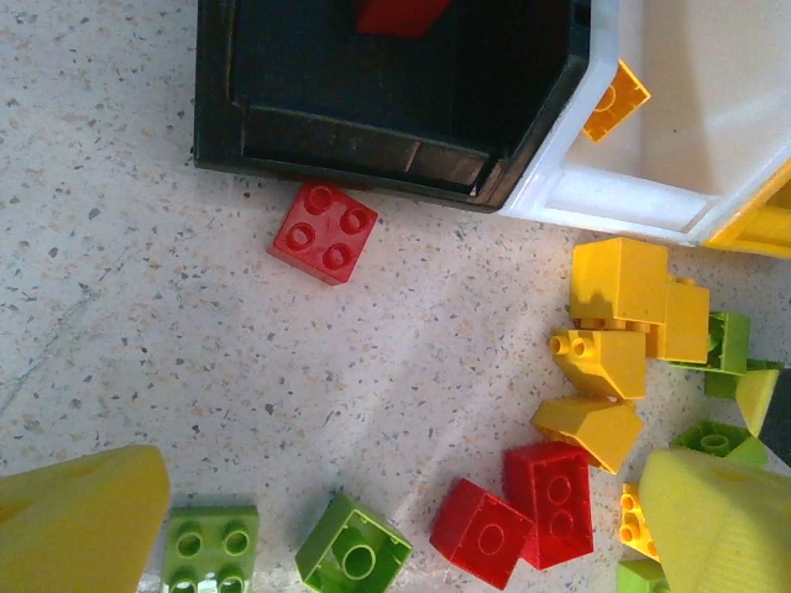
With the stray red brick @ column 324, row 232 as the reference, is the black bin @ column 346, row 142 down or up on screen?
up

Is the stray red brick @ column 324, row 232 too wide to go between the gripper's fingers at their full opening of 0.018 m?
yes

